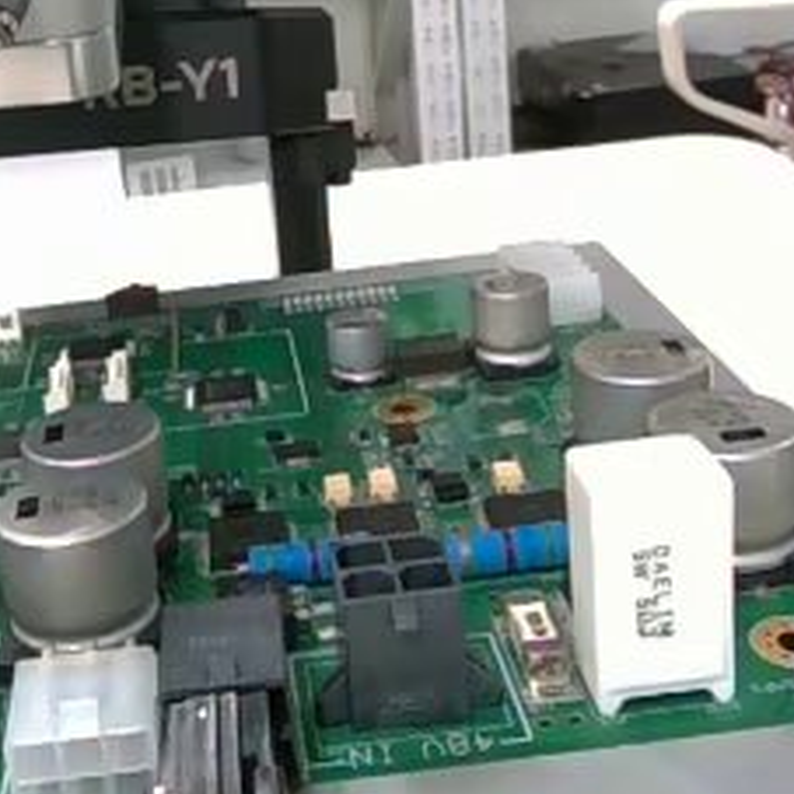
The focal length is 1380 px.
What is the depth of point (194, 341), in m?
0.263
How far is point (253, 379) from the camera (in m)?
0.240
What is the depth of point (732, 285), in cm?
64.8
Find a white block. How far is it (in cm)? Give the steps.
Location: (648, 543)
Edge pixels: (648, 442), (657, 694)
Size in the image = sqrt((657 - 648)^2 + (694 - 442)^2) = 252 px
Physical size ≈ 2.7 cm
Distance from the camera = focal length * physical size / size in the image = 1380 * 2.7 / 252 = 14.8 cm
